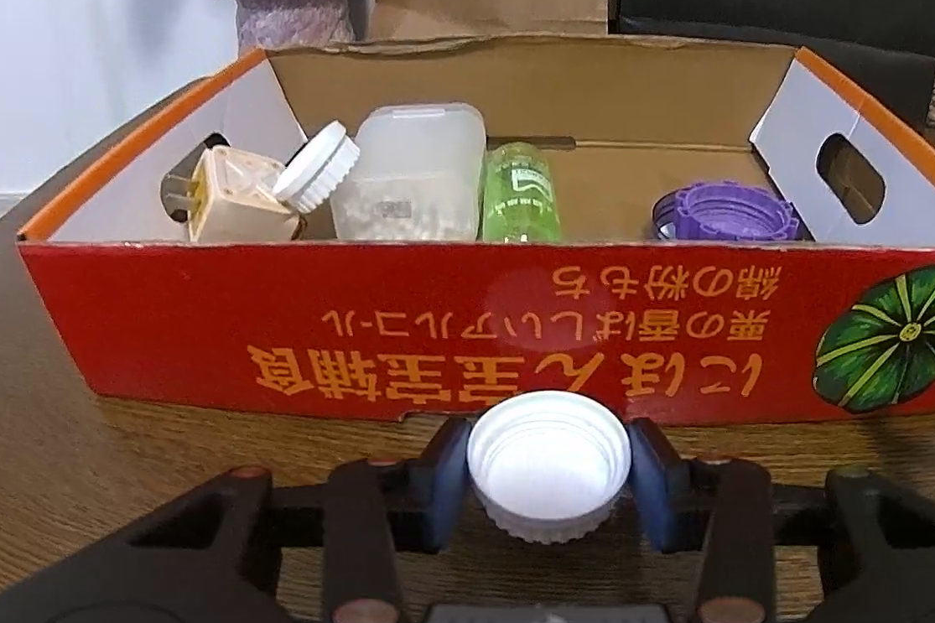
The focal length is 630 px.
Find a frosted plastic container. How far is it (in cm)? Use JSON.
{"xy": [413, 183], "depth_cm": 25.9}
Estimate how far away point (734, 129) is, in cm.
36.9
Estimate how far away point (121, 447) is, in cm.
17.8
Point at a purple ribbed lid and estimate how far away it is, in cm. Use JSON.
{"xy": [712, 210], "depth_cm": 26.7}
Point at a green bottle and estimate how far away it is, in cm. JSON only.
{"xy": [516, 183], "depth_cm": 26.1}
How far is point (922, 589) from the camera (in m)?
0.06
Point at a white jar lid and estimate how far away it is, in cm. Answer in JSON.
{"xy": [548, 455], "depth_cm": 13.7}
